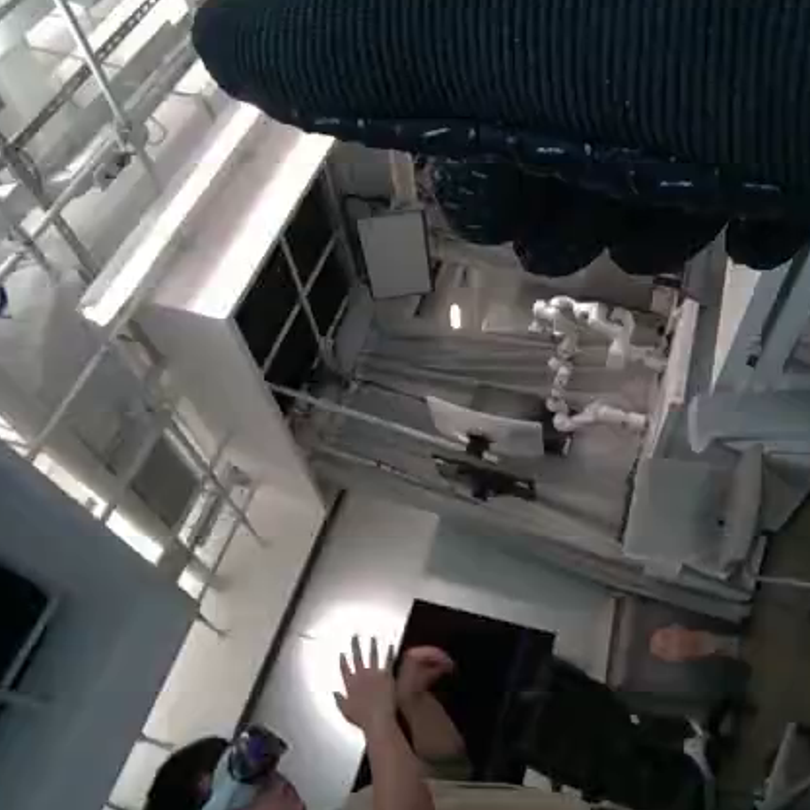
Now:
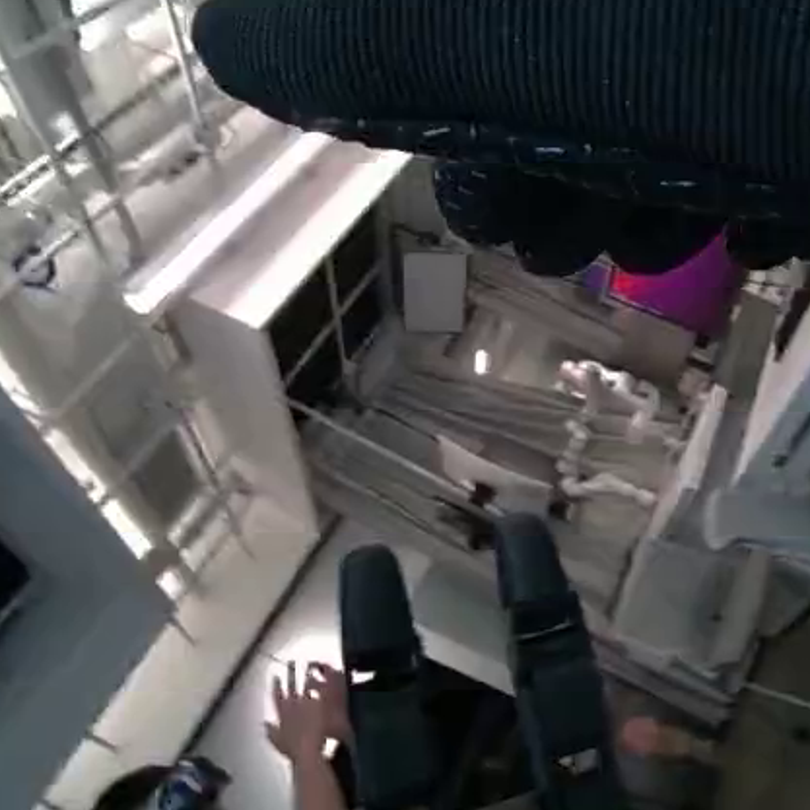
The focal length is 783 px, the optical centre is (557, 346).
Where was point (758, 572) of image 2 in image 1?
[753, 471]
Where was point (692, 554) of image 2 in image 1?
[688, 466]
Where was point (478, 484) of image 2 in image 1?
[472, 436]
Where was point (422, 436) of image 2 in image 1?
[410, 399]
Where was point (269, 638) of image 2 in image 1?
[296, 617]
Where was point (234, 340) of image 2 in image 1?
[203, 336]
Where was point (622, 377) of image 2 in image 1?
[595, 308]
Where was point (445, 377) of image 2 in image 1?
[423, 338]
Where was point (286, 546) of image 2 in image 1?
[296, 528]
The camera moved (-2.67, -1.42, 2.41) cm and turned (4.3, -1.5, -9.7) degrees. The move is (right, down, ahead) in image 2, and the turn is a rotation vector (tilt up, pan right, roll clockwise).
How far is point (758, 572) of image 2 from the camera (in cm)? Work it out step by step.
Same point in image 1: (753, 471)
Lens distortion: small
With the camera's turn undone = (753, 471) rotated by (-4.3, 1.5, 9.7) degrees = (749, 567)
Disparity in x = 749 - 758 = -9 px, too small to triangulate
Depth ≈ 268.2 cm
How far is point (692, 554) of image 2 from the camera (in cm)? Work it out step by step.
Same point in image 1: (688, 466)
Lens distortion: small
With the camera's turn undone = (688, 466) rotated by (-4.3, 1.5, 9.7) degrees = (684, 550)
Disparity in x = 684 - 692 = -8 px, too small to triangulate
Depth ≈ 326.3 cm
